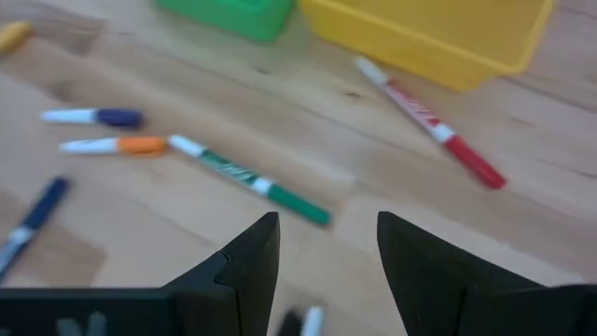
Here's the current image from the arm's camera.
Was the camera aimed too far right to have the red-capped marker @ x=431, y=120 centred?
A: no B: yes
A
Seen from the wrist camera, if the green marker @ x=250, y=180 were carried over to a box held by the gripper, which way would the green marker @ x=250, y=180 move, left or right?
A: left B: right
B
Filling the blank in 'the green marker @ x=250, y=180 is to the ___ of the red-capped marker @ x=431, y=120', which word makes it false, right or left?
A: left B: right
B
